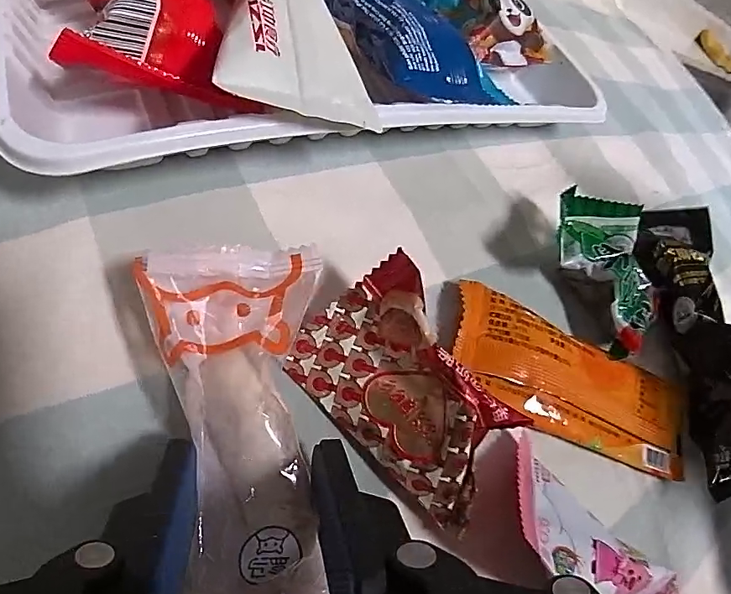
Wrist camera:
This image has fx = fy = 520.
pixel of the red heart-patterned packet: [387, 399]
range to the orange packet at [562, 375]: 164 millimeters
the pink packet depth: 125 millimeters
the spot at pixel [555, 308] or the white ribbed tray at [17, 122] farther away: the spot at pixel [555, 308]
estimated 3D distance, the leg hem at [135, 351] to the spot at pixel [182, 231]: not in view
